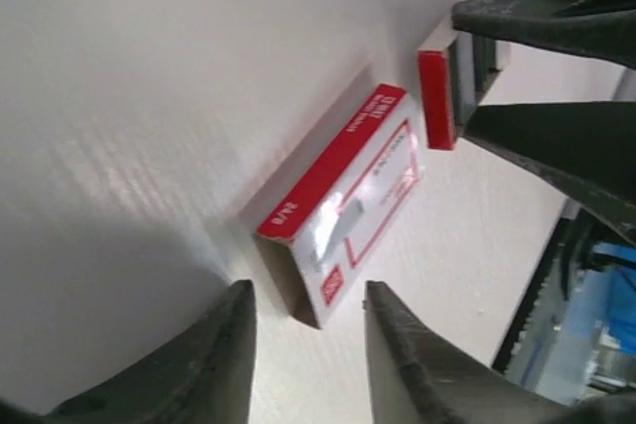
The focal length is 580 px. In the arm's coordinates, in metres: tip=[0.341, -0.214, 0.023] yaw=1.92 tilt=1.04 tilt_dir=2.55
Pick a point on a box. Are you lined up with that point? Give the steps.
Box: at (322, 229)
Going straight down, the gripper lands at: (258, 278)
Offset right in the image ≈ 0.015 m
Offset up in the image ≈ 0.012 m
Image right, in the arm's axes = (cos(yaw), sin(yaw)) = (cos(1.92), sin(1.92)) = (-0.342, 0.940)
Image up, in the arm's axes = (-sin(yaw), cos(yaw)) = (-0.940, -0.342)
Move = offset right · image right + offset up · image up = 0.015 · (-0.342, 0.940) + 0.012 · (-0.940, -0.342) = (-0.016, 0.010) m
Goal = tip + move = (0.341, -0.214) + (-0.016, 0.010) = (0.325, -0.204) m
Distance to move = √((-0.016)² + 0.010²) = 0.019 m
Lined up (within 0.02 m)? 0.019 < 0.02, so yes
